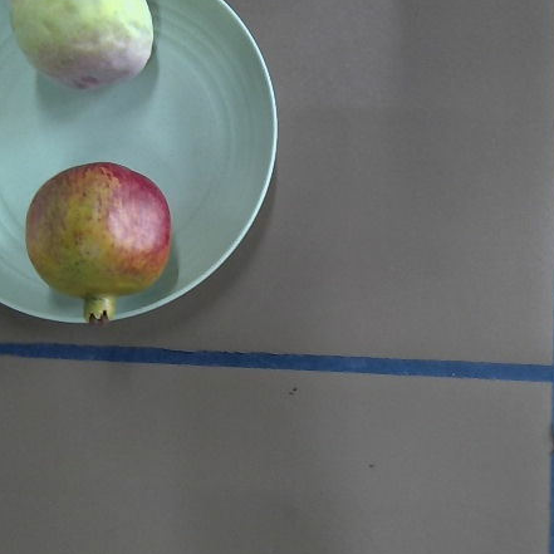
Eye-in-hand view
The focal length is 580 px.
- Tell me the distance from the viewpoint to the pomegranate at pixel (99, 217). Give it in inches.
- About 11.5 inches.
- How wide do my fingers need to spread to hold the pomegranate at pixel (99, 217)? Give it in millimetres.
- About 78 millimetres.
